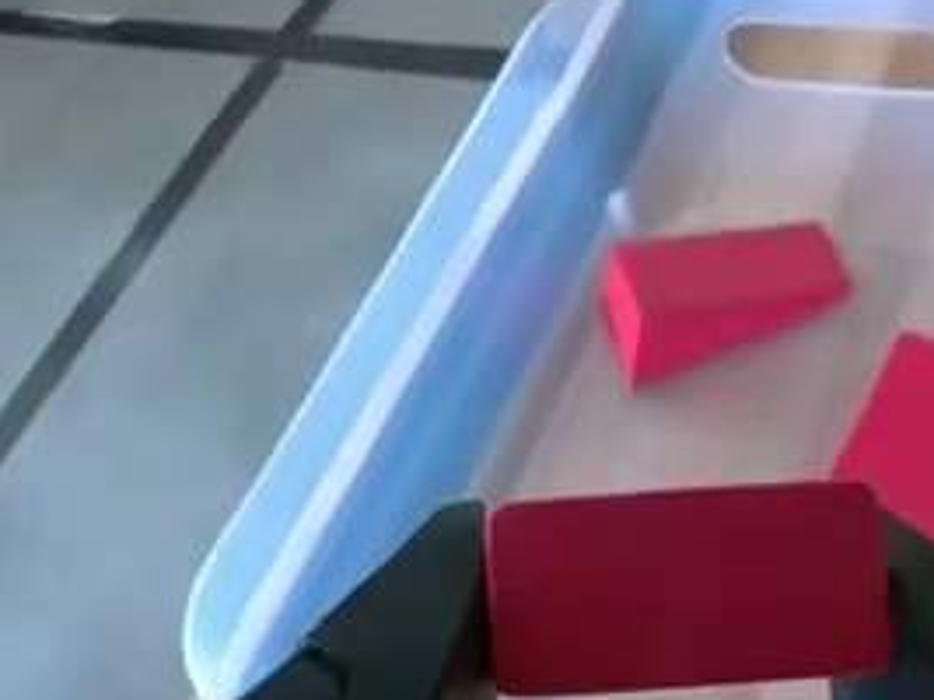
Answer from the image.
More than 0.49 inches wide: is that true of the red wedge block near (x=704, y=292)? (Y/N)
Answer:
Y.
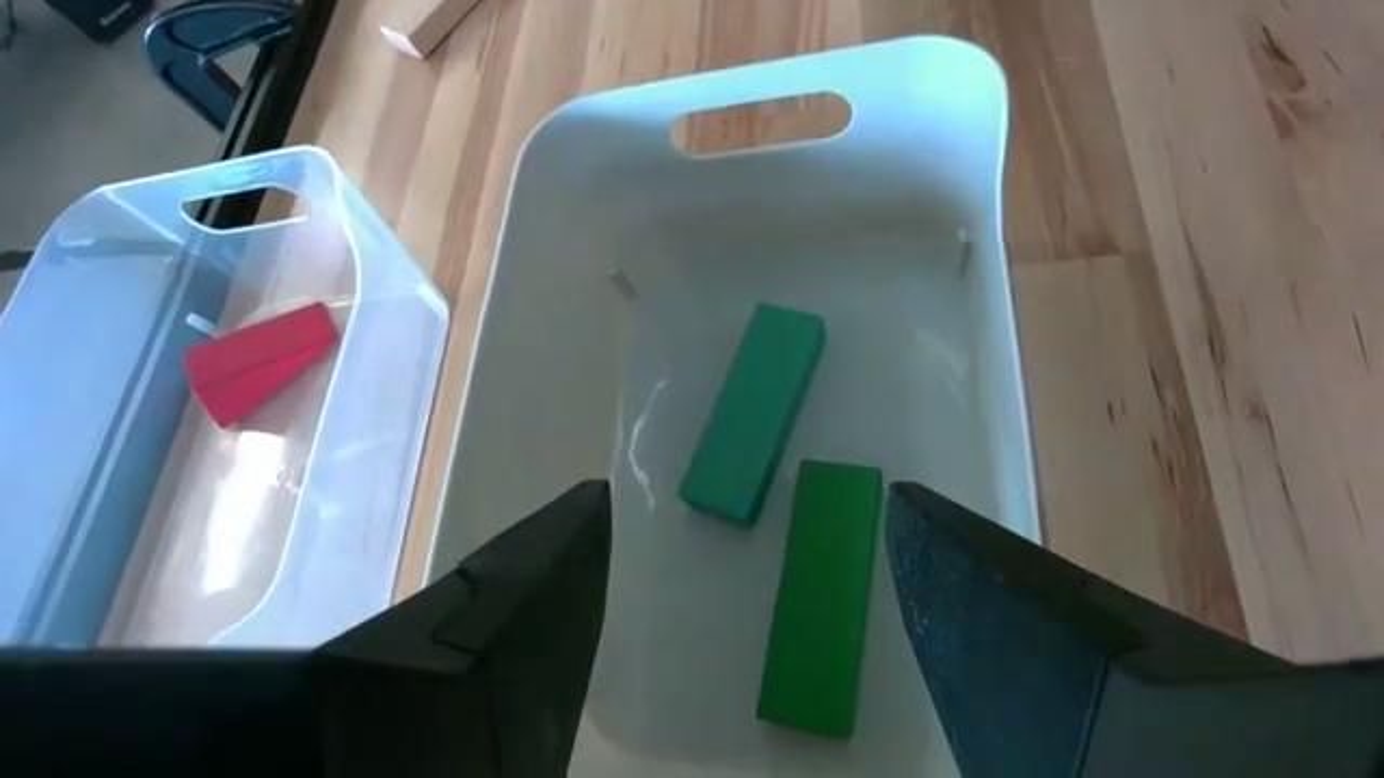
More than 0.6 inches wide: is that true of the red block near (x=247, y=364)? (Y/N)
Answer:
Y.
